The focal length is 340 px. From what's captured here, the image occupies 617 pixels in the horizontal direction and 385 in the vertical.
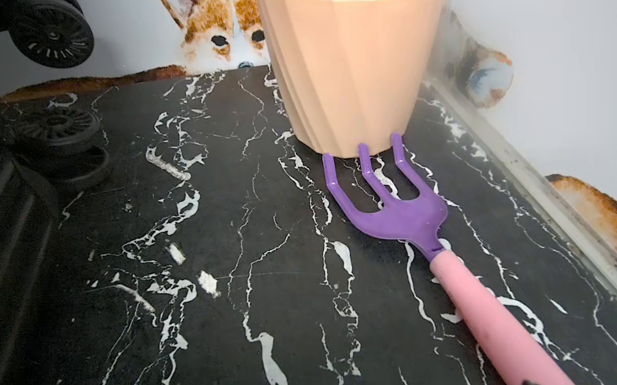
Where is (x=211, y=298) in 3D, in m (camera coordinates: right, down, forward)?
(-0.057, 0.061, 0.214)

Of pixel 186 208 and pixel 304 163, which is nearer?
pixel 186 208

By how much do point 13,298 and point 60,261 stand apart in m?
0.069

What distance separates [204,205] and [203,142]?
79mm

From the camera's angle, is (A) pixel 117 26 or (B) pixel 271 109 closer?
(B) pixel 271 109

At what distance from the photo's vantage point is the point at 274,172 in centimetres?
28.9

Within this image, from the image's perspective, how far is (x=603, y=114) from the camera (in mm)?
249

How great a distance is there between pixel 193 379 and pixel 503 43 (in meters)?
0.394

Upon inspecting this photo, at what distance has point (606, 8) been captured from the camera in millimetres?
236

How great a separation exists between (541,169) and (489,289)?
0.620 ft

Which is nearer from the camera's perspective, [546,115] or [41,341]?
[41,341]

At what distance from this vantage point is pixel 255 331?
7.71 inches

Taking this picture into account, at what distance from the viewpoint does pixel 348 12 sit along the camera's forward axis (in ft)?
0.656

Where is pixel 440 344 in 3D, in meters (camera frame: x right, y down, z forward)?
(0.073, 0.078, 0.176)

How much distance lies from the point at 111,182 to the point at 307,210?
0.163 meters

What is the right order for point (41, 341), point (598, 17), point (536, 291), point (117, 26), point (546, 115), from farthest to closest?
point (117, 26), point (546, 115), point (598, 17), point (41, 341), point (536, 291)

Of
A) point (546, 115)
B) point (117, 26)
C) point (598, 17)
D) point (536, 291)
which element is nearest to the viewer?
point (536, 291)

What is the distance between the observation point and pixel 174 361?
190mm

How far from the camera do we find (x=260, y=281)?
218 mm

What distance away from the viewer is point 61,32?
1.000 feet

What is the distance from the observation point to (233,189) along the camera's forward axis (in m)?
0.279

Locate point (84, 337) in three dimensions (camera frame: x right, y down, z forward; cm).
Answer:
(-12.4, 7.6, 20.7)

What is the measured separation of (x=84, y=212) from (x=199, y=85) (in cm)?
18.1
